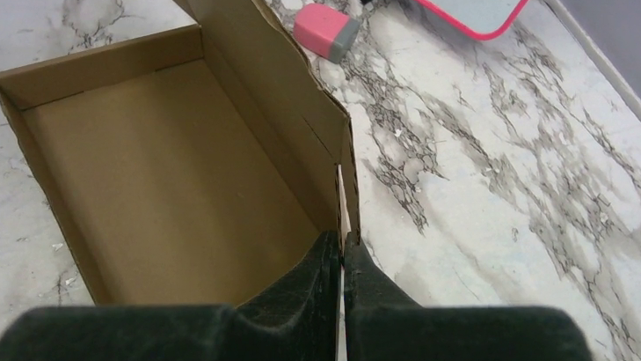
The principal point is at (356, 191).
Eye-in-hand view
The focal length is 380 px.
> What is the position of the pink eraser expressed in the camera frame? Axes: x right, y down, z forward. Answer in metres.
[-0.028, -0.139, 0.331]
